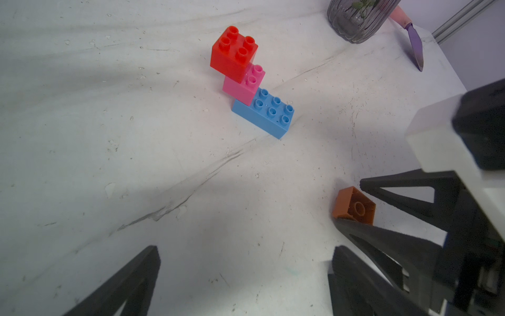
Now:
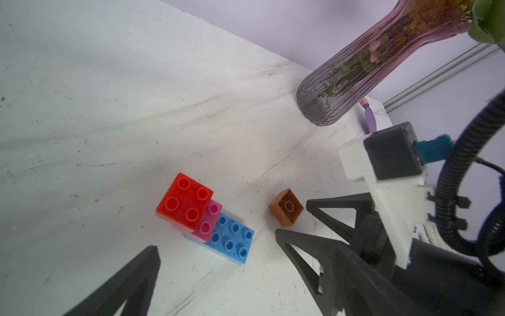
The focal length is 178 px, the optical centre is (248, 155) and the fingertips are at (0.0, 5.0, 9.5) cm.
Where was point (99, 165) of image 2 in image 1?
[156, 50]
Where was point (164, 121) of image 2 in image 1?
[203, 24]
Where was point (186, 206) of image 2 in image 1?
[237, 45]
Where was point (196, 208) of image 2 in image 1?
[246, 48]
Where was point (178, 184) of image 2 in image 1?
[229, 30]
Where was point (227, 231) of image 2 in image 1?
[270, 103]
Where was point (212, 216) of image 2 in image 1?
[257, 73]
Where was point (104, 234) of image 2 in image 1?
[167, 96]
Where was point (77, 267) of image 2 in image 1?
[151, 114]
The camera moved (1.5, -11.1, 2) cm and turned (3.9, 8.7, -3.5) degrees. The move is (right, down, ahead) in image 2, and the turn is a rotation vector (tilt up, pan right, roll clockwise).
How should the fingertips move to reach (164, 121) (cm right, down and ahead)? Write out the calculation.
In image 1: (203, 24)
Lens distortion: small, but non-square pixels can throw off triangulation
Depth ≈ 21.2 cm
Right of the camera = (x − centre x) × depth / focal length = (164 − 248) × 21.2 / 178 = -10.0 cm
Down from the camera = (y − centre y) × depth / focal length = (121 − 155) × 21.2 / 178 = -4.0 cm
From the fingertips = (right, down, depth) − fingertips = (-10.0, -4.0, 21.2) − (0.0, 5.0, 9.5) = (-10.0, -9.0, 11.7) cm
Would closing now pinch that exact spot? no
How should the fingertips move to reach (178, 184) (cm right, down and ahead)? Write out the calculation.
In image 1: (229, 30)
Lens distortion: small
Corrected for the turn = (229, 30) rotated by (-3.9, -8.7, 3.5) degrees = (210, 43)
Disparity in y = 43 − 184 = -141 px
Pixels from centre = 43 − 155 = -112 px
Depth = (focal length × move down − pixels from centre × move ahead) / disparity = (178 × (-11.1) − (-112) × 2) / (-141) = (-1975.8 − (-224)) / (-141) = -1751.8 / (-141) = 12.4 cm
Right of the camera = (x − centre x) × depth / focal length = (178 − 248) × 12.4 / 178 = -4.9 cm
Down from the camera = (y − centre y) × depth / focal length = (184 − 155) × 12.4 / 178 = 2.0 cm
From the fingertips = (right, down, depth) − fingertips = (-4.9, 2.0, 12.4) − (0.0, 5.0, 9.5) = (-4.9, -3.0, 2.9) cm
Would closing now pinch that exact spot? no
